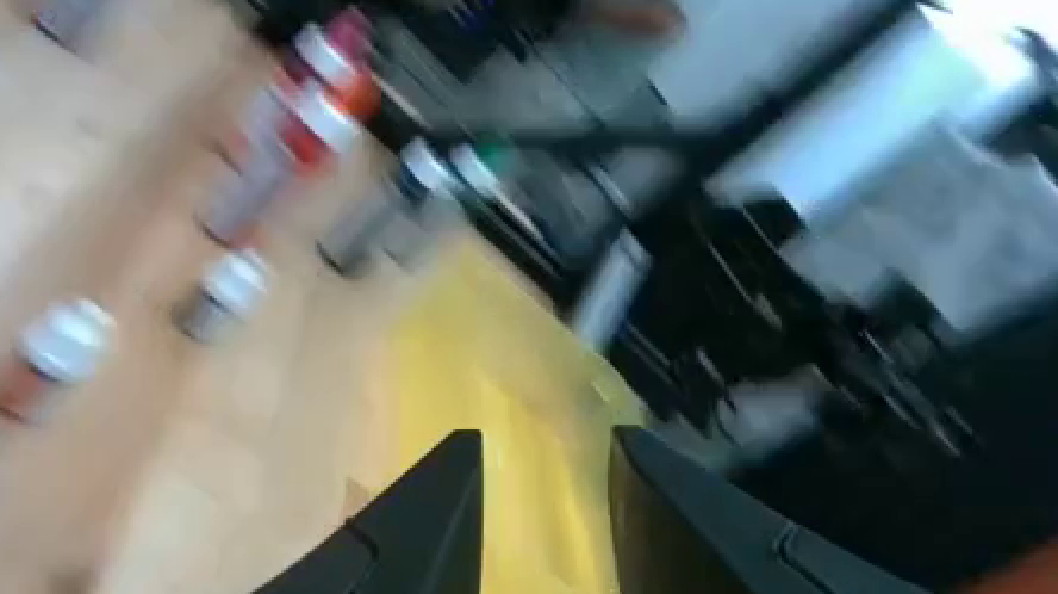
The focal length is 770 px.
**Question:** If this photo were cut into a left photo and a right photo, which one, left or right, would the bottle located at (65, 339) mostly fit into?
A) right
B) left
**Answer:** B)

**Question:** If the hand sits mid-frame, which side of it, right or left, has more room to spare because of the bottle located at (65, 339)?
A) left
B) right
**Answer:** B)

